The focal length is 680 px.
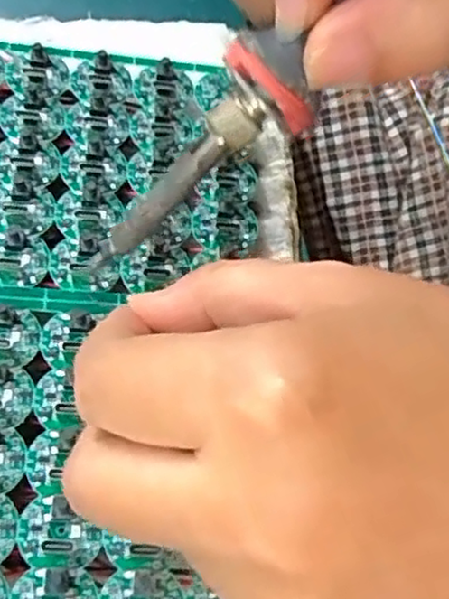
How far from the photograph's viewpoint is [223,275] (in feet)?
0.552

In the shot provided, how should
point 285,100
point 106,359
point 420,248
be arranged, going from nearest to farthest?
point 106,359 → point 285,100 → point 420,248

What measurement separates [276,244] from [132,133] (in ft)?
0.204

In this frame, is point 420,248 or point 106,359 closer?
point 106,359

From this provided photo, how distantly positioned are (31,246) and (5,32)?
0.375ft

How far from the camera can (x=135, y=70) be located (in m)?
0.252

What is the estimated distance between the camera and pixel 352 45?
0.509 feet

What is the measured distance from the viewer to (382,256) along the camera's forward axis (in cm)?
35.2

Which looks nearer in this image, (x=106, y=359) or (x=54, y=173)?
(x=106, y=359)

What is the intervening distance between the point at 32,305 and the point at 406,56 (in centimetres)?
12.2

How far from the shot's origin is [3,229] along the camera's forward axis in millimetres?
214

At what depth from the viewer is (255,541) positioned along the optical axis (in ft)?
0.382

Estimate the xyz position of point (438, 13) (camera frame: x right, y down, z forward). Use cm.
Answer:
(4.6, -6.1, 15.3)

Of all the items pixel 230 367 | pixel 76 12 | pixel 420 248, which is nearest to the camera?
pixel 230 367

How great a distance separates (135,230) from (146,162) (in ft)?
0.175

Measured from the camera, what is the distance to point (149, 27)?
0.278 m

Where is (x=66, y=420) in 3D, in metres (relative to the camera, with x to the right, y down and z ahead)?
(-0.044, 0.034, 0.188)

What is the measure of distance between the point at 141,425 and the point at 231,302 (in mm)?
45

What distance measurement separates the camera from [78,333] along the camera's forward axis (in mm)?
201

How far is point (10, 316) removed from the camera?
0.655 ft

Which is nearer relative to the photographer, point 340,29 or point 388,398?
point 388,398

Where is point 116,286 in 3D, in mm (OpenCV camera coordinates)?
(-34, -4, 211)

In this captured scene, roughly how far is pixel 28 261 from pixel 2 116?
0.056 meters
